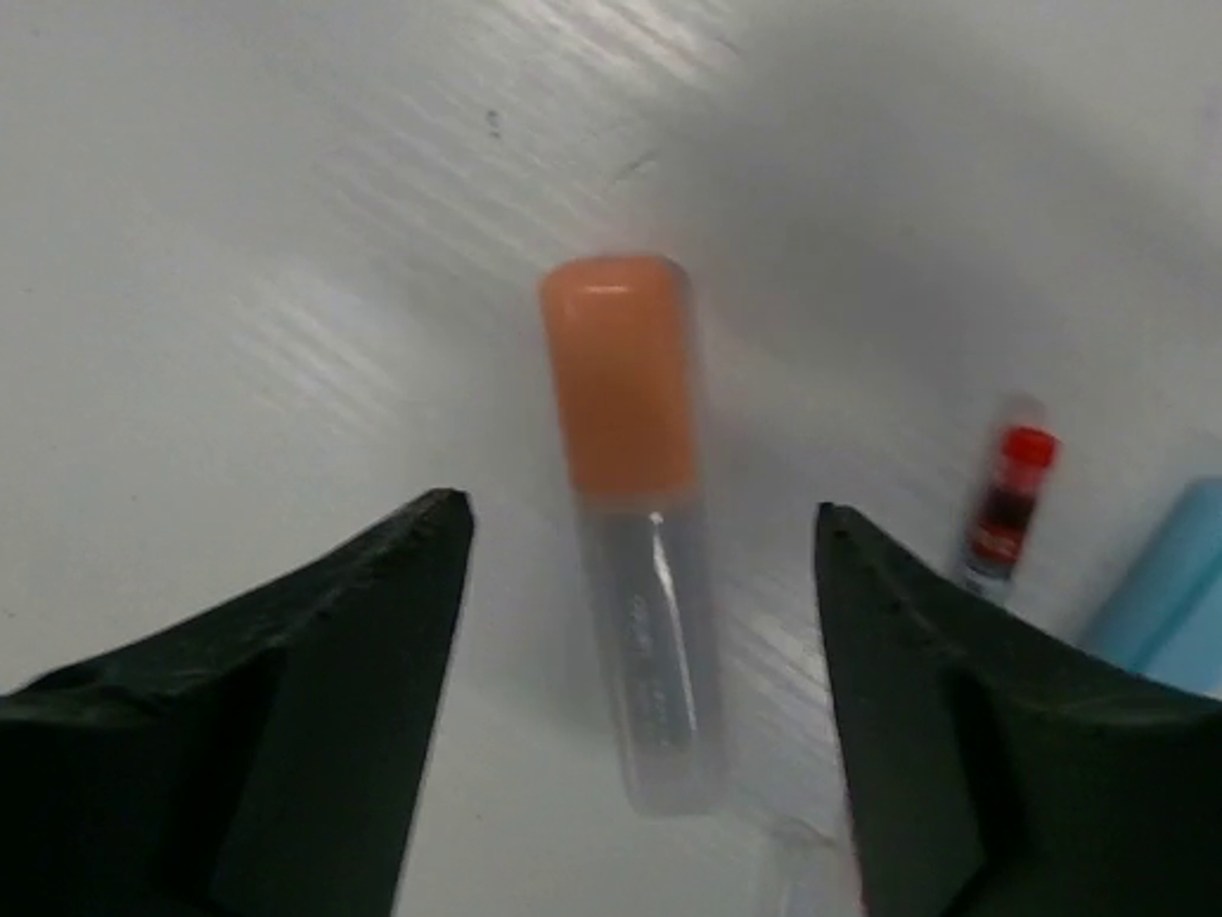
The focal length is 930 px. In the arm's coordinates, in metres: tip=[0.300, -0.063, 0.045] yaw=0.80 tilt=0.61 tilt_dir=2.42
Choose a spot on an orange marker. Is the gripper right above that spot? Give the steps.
Orange marker: at (621, 432)
Where the gripper would land: (643, 477)
Error right in the image ≈ -0.003 m
Error up in the image ≈ 0.009 m
Image right, in the arm's axes = (cos(yaw), sin(yaw)) = (cos(0.80), sin(0.80)) = (0.697, 0.717)
Image up, in the arm's axes = (-sin(yaw), cos(yaw)) = (-0.717, 0.697)
Move = error right × image right + error up × image up = -0.003 × (0.697, 0.717) + 0.009 × (-0.717, 0.697) = (-0.009, 0.004) m
Target = tip + move = (0.300, -0.063) + (-0.009, 0.004) = (0.291, -0.059) m
Length of the move = √((-0.009)² + 0.004²) = 0.010 m
Lined up (within 0.02 m)? 0.010 < 0.02, so yes
